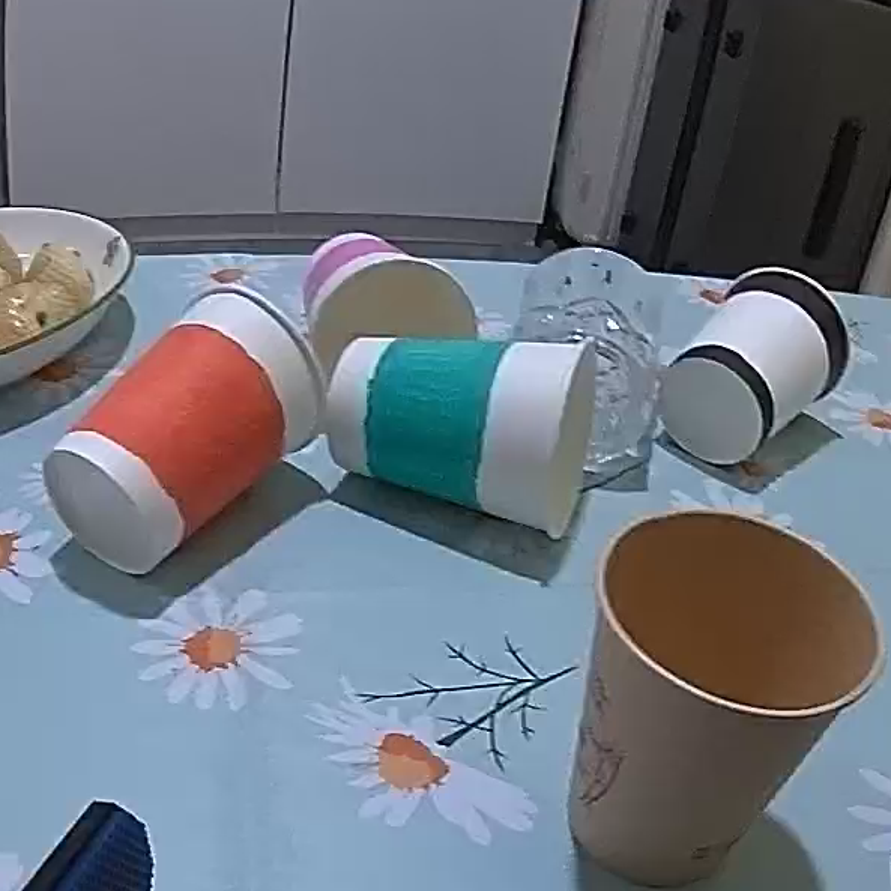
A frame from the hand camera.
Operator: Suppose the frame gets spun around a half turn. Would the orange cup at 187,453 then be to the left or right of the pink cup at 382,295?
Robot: right
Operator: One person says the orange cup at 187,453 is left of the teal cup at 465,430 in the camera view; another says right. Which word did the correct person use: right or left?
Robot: left
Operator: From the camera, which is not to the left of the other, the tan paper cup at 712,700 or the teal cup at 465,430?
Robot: the tan paper cup
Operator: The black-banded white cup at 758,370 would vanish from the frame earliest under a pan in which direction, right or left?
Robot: left
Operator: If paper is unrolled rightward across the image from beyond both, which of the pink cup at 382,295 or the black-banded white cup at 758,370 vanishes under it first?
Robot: the pink cup
